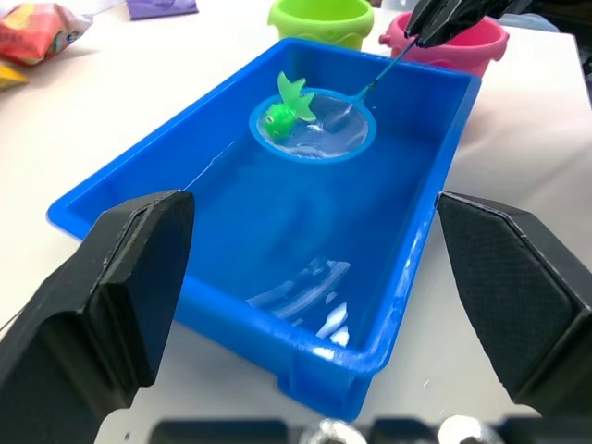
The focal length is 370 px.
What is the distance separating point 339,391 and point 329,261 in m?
0.095

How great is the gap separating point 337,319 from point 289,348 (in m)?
0.078

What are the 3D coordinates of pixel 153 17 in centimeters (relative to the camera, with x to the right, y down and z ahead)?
(-24.5, -35.4, 61.0)

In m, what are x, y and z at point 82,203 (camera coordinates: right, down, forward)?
(-0.117, -0.010, 0.196)

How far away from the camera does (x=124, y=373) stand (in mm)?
63

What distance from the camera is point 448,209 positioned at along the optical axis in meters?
0.095

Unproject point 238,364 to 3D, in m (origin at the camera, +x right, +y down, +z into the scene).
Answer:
(-0.032, 0.079, 0.200)

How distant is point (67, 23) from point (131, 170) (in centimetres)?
37.2

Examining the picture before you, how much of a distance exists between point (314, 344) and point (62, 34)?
0.533m

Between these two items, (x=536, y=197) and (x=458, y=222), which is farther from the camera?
(x=536, y=197)

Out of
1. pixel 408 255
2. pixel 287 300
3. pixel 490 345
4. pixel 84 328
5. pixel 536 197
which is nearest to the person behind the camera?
pixel 84 328

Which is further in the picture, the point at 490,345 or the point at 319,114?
the point at 319,114

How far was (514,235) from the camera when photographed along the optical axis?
0.219 feet

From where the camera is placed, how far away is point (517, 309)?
6.5cm

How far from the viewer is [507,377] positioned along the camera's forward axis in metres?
0.069

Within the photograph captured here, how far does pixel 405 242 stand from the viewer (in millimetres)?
156

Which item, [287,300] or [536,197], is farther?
[536,197]

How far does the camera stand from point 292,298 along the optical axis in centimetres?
21.8

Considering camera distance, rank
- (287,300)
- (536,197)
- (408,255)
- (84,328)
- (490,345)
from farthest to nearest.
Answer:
(536,197)
(287,300)
(408,255)
(490,345)
(84,328)

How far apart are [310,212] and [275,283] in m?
0.057

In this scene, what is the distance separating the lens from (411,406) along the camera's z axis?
0.569ft

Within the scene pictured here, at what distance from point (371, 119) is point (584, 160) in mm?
251

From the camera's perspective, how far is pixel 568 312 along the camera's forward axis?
5.5cm
